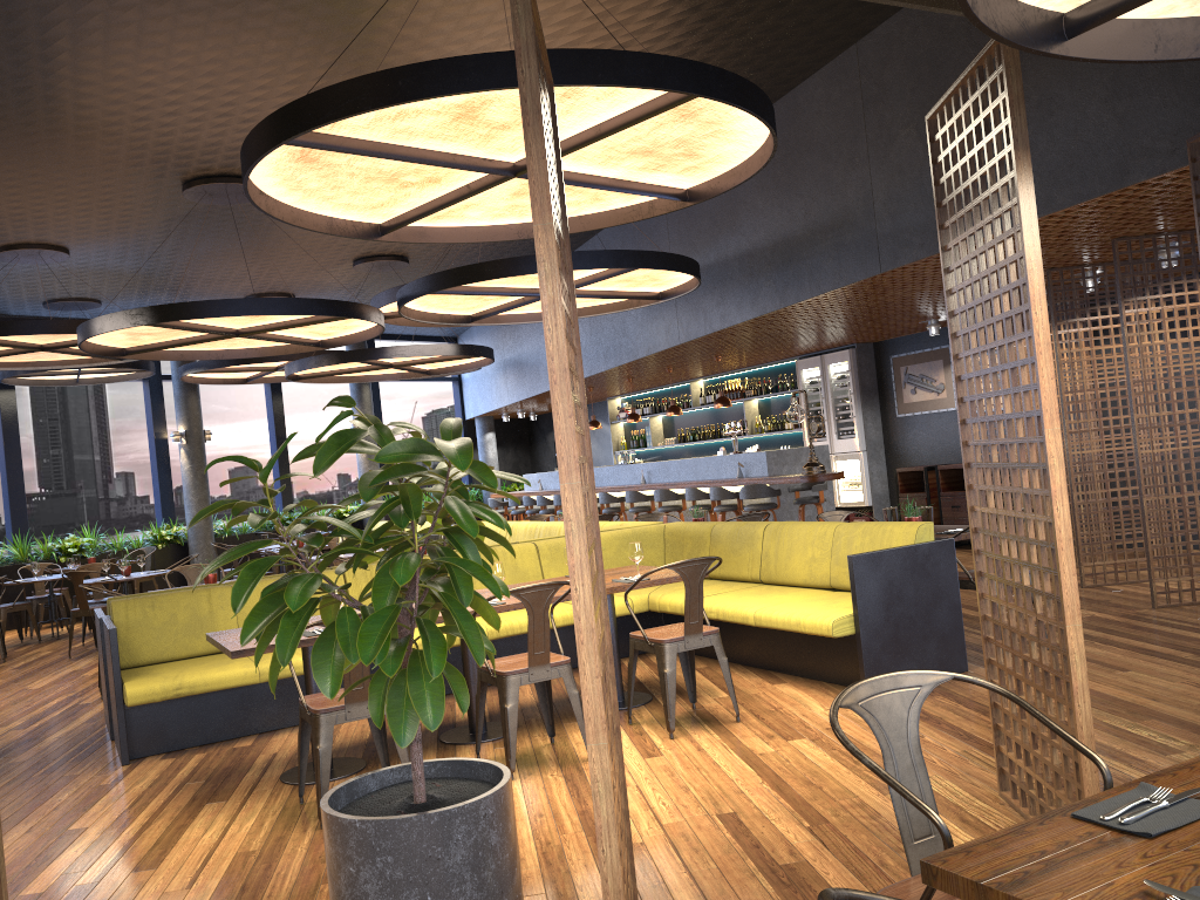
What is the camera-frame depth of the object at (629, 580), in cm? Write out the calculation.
Opposite edges: (611, 581), (645, 576)
Real size parallel to the image plane ≈ 20.2 cm
Size in pixels = √((645 − 611)² + (581 − 576)²) = 34 px
Focal length ≈ 1040 px
Distance from the camera = focal length × real size ÷ size in pixels = 1040 × 20.2 ÷ 34 = 617.9 cm
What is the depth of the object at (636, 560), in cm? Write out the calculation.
Opposite edges: (635, 541), (637, 577)
Real size parallel to the image plane ≈ 21.6 cm
Size in pixels = √((637 − 635)² + (577 − 541)²) = 36 px
Distance from the camera = focal length × real size ÷ size in pixels = 1040 × 21.6 ÷ 36 = 624.0 cm
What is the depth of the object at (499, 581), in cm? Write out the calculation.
Opposite edges: (494, 562), (505, 599)
Real size parallel to the image plane ≈ 22.0 cm
Size in pixels = √((505 − 494)² + (599 − 562)²) = 39 px
Distance from the camera = focal length × real size ÷ size in pixels = 1040 × 22.0 ÷ 39 = 586.7 cm
